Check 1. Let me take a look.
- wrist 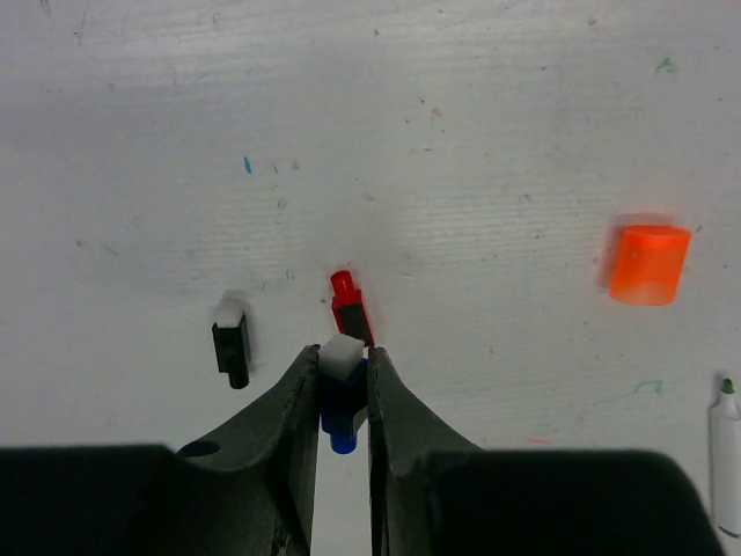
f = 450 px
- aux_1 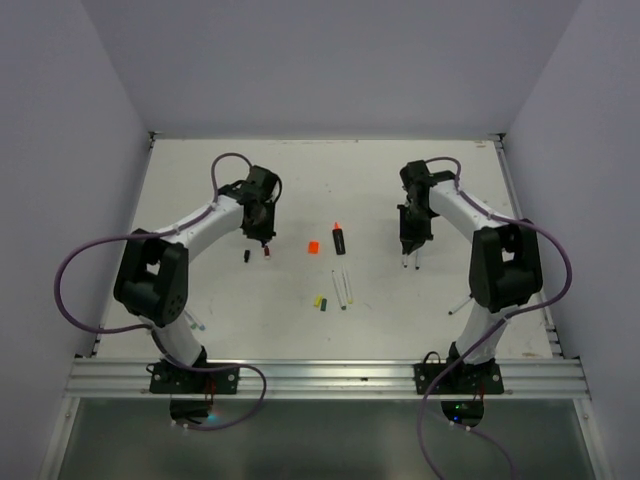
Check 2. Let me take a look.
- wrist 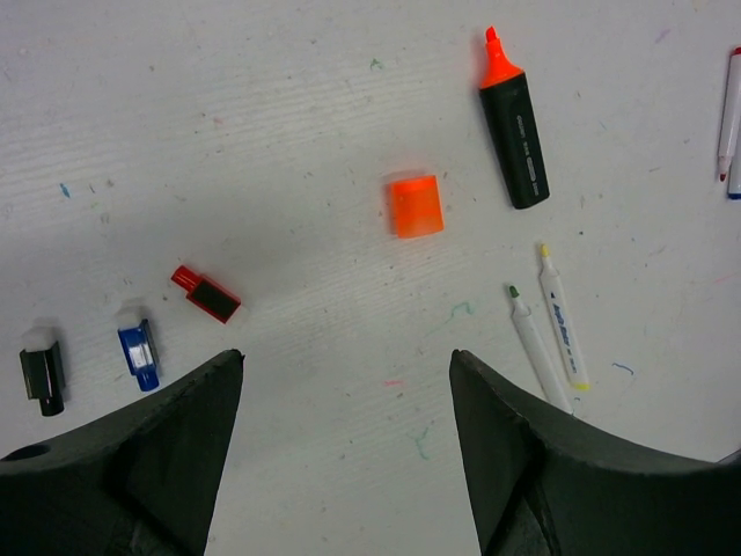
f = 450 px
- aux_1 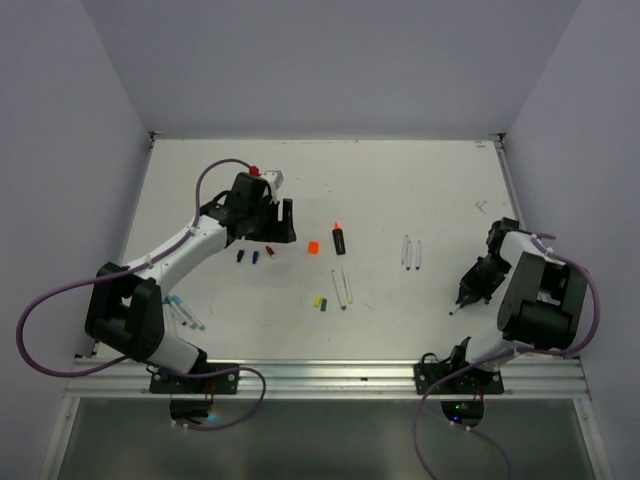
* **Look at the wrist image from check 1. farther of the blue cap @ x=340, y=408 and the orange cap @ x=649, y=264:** The orange cap.
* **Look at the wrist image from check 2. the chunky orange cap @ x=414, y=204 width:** 0.025 m.
